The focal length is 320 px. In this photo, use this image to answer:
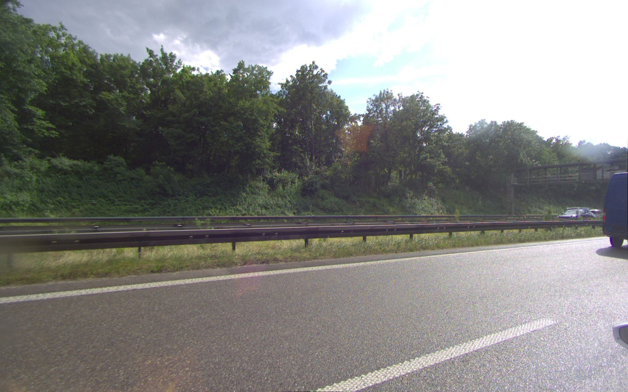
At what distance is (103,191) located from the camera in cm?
2773

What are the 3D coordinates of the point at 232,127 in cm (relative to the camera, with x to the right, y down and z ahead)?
(-842, -683, 3245)

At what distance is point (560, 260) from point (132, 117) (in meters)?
39.9

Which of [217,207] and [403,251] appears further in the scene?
[217,207]

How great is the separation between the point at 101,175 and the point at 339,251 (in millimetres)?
29122

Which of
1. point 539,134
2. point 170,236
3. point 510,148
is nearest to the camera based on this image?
point 170,236

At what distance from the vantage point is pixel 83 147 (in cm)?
3784

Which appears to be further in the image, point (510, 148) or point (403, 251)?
point (510, 148)

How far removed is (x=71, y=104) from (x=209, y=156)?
1598cm

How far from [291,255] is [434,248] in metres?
4.74

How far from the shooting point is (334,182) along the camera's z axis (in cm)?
4174

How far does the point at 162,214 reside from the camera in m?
25.1

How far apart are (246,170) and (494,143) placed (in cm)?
4323

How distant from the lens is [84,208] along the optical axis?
25.7m

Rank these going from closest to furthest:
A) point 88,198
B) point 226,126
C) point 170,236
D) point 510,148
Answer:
point 170,236
point 88,198
point 226,126
point 510,148

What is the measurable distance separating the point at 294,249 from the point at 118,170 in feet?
94.6

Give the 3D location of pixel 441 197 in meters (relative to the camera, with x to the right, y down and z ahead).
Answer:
(20.05, -0.20, 51.57)

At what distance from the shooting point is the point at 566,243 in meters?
12.0

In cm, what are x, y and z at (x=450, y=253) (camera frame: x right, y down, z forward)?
(370, 147, 887)

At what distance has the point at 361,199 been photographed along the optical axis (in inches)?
1623

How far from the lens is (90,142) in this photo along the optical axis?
1530 inches

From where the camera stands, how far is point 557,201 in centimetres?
7216
